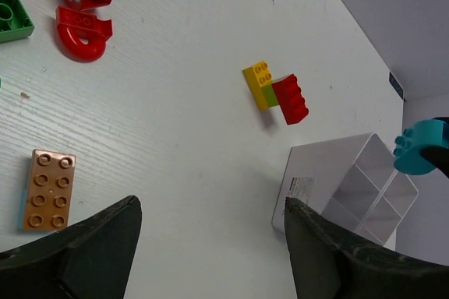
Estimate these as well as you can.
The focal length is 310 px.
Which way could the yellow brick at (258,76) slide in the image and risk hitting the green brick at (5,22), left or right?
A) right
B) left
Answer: B) left
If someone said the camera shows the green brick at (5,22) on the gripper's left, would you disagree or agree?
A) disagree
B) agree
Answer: B) agree
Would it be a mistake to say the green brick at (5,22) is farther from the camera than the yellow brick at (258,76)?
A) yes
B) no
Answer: A) yes
